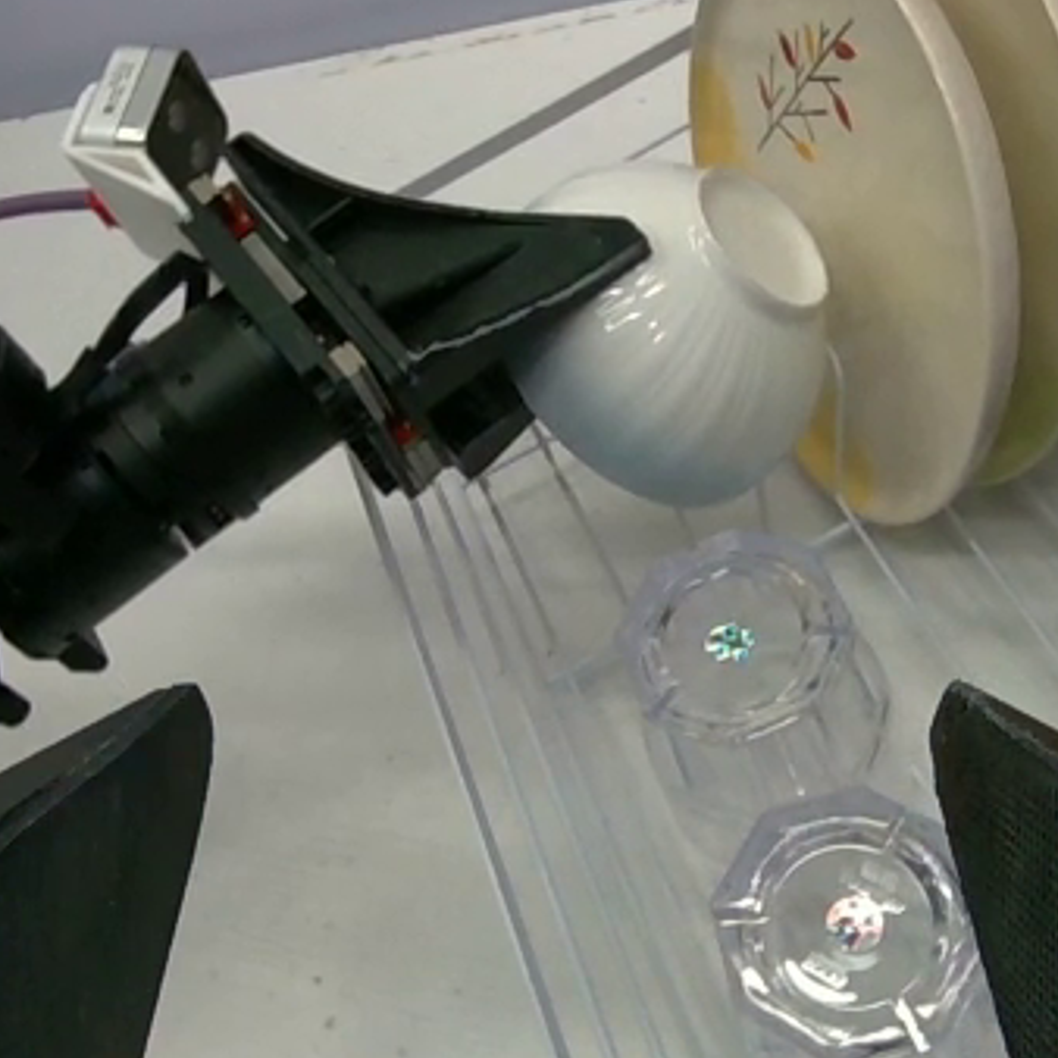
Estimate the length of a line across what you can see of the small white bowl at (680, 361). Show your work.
True span ≈ 10.0 cm
Edge pixels: (650, 499), (703, 171)
Span in the image = √((703 − 650)² + (499 − 171)²) = 332 px
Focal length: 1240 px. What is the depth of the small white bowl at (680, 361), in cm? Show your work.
Depth = focal length × true span ÷ span in the image = 1240 × 10.0 ÷ 332 = 37.3 cm
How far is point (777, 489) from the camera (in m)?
0.502
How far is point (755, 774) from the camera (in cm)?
34.8
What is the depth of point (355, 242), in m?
0.350
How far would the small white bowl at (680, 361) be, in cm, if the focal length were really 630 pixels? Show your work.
Depth = focal length × true span ÷ span in the image = 630 × 10.0 ÷ 332 = 19.0 cm
